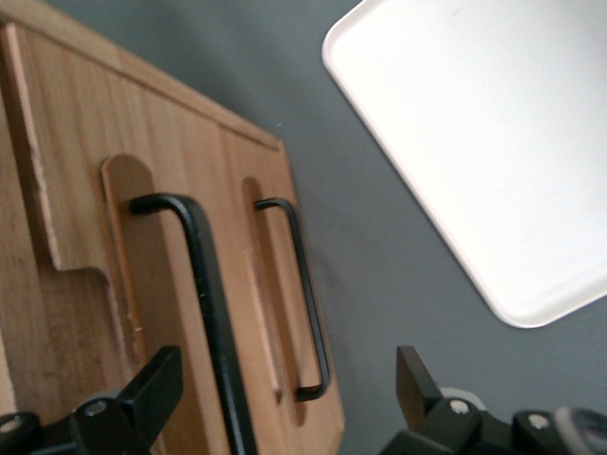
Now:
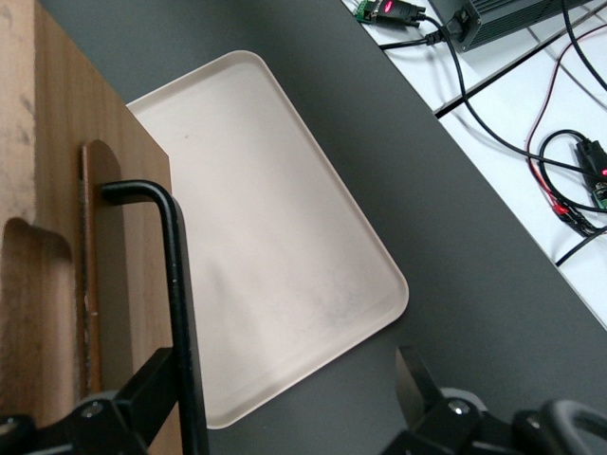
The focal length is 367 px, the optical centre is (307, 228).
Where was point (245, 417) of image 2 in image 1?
[560, 314]
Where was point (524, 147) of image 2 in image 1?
out of view
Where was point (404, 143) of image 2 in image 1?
out of view
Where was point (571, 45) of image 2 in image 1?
out of view
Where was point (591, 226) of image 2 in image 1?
out of view
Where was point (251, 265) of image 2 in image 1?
[558, 151]
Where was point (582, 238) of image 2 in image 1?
out of view
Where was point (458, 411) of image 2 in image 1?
on the gripper
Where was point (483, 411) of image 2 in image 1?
on the gripper
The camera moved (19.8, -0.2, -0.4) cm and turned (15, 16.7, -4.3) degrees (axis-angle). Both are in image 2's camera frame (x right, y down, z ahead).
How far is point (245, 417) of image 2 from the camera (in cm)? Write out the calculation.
Match in image 1: (560, 314)
Lens distortion: small
Without the rotation = (560, 314) rotated by (-15, -16.7, 4.3) degrees = (432, 419)
Parallax in x = 432 − 245 = 187 px
Pixels from centre = 432 − 307 = 125 px
Depth = (focal length × move right − pixels from centre × move ahead) ÷ parallax = (367 × 19.8 − 125 × (-0.4)) ÷ 187 = (7266.6 − (-50)) ÷ 187 = 7316.6 ÷ 187 = 39.1 cm
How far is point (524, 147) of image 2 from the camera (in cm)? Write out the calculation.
Match in image 1: out of view, so can't triangulate
Estimated depth ≈ 47.3 cm
